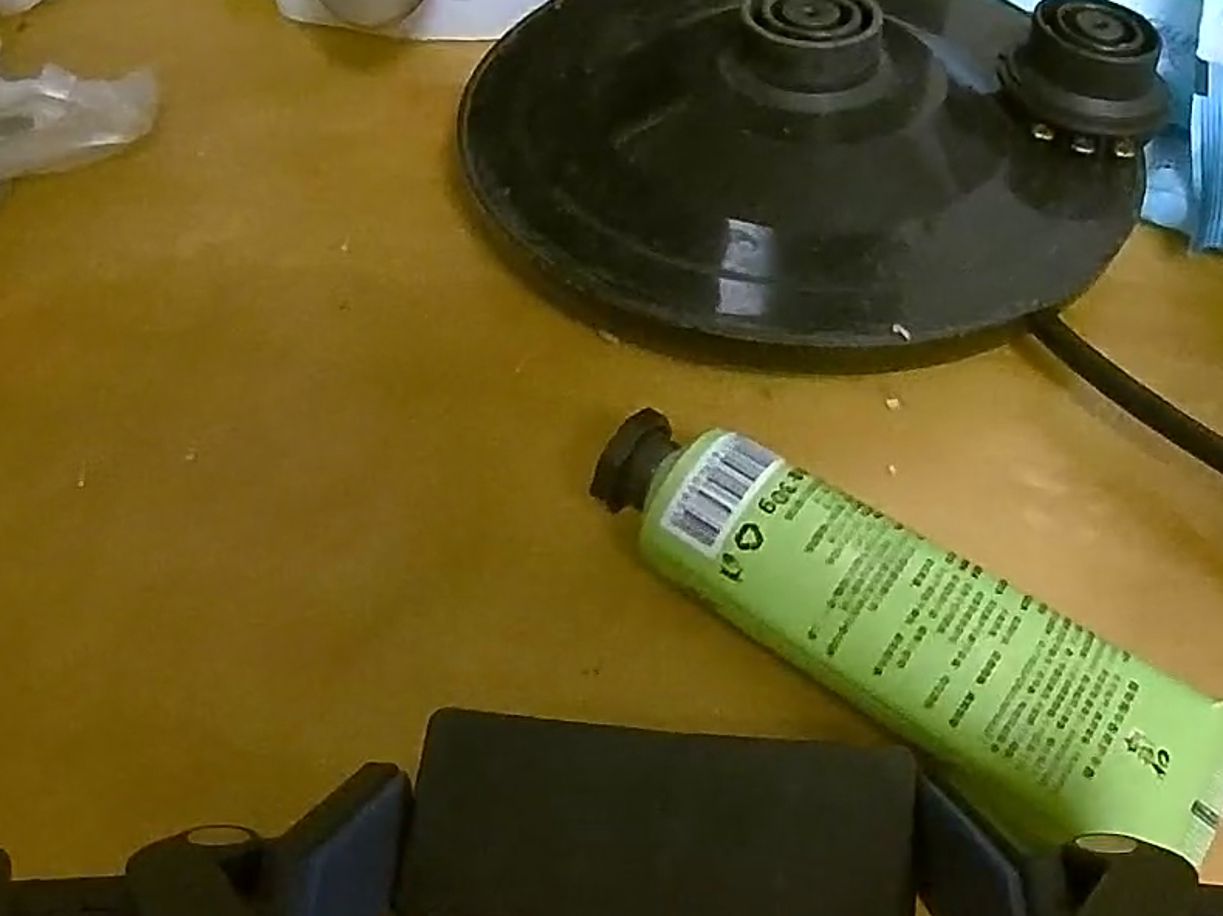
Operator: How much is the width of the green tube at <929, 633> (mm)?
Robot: 26 mm
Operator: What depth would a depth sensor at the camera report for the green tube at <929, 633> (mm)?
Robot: 127 mm
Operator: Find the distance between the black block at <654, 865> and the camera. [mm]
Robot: 113 mm
